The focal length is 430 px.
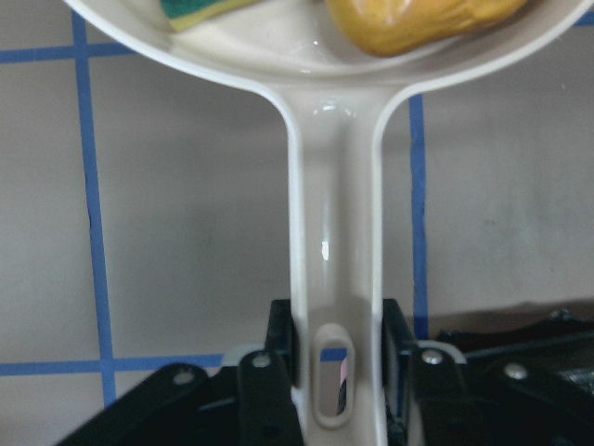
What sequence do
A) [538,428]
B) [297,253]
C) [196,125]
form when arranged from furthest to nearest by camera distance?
[196,125] > [297,253] > [538,428]

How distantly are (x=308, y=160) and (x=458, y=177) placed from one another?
248 mm

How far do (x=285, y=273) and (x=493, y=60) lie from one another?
254 millimetres

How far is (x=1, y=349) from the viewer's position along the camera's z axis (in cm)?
37.4

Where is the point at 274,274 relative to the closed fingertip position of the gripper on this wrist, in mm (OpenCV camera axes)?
(-37, 6, 210)

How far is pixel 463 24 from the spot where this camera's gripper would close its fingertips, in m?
0.13

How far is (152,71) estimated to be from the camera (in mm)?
356

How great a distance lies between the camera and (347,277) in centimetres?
15.0

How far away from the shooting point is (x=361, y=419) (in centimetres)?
14.7

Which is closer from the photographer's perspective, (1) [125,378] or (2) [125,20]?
(2) [125,20]

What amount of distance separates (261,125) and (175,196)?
0.09 metres

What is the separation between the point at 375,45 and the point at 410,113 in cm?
19.2

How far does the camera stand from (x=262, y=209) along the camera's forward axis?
365 mm

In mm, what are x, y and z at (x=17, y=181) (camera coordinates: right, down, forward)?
(-241, -34, 363)

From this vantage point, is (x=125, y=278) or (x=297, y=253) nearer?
(x=297, y=253)

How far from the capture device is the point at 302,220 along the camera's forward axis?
0.14m

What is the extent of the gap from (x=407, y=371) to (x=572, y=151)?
327 mm

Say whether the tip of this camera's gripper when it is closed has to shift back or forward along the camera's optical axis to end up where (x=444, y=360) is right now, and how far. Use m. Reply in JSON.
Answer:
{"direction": "back", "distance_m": 0.048}

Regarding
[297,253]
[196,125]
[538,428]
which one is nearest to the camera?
[538,428]

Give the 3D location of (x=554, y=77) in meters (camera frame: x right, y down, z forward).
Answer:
(0.204, -0.118, 0.353)

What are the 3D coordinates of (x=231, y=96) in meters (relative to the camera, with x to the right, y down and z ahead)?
(-0.060, -0.103, 0.357)

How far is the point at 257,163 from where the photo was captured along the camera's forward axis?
1.189ft

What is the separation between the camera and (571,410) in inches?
3.57

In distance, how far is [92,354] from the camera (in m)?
0.37

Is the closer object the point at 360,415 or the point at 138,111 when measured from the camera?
the point at 360,415

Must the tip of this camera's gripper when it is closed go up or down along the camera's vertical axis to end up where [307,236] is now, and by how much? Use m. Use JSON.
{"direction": "up", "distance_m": 0.034}

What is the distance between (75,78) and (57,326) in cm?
21.1
